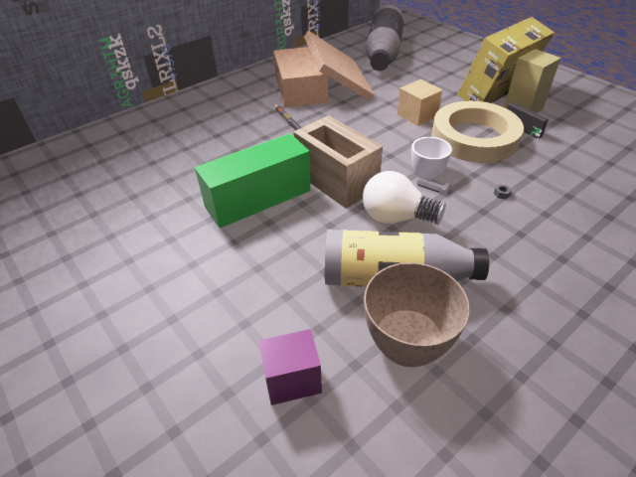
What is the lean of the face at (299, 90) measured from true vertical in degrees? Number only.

0

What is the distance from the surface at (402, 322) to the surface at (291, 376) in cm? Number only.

12.0

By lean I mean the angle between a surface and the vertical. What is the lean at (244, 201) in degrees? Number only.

0

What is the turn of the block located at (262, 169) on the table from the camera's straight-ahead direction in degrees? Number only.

59

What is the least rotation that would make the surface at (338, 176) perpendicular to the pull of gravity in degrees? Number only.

90

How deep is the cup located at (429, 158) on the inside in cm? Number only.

3.1

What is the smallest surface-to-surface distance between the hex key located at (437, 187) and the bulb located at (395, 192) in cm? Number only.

4.3

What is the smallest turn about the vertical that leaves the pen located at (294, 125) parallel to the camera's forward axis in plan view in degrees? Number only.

28

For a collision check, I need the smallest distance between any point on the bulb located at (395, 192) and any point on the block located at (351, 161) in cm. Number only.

1.3

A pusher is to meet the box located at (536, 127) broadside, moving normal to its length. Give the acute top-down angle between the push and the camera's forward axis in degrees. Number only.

54

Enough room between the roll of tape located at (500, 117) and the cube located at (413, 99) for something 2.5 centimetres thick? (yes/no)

No.

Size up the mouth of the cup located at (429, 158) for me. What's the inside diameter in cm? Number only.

4.3

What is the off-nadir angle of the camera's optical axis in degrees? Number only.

45

